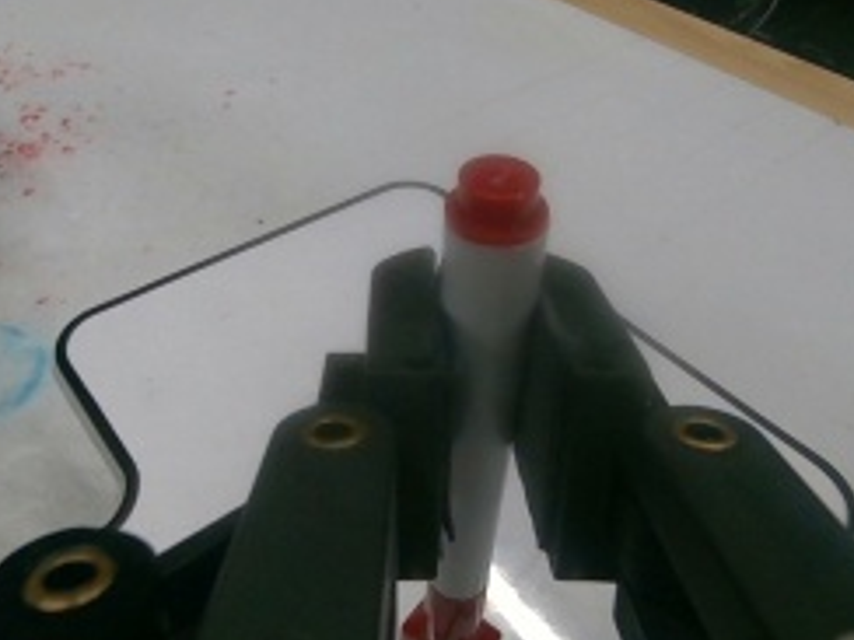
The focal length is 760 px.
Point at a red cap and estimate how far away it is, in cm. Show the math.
Location: (498, 204)
Opposite edges: (497, 155), (497, 243)
Span in the image = 243 − 155 = 88 px
Real span ≈ 1.0 cm
Depth = focal length × real span ÷ span in the image = 760 × 1.0 ÷ 88 = 8.6 cm
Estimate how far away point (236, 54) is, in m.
0.40
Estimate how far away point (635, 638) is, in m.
0.07
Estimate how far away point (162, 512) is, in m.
0.20
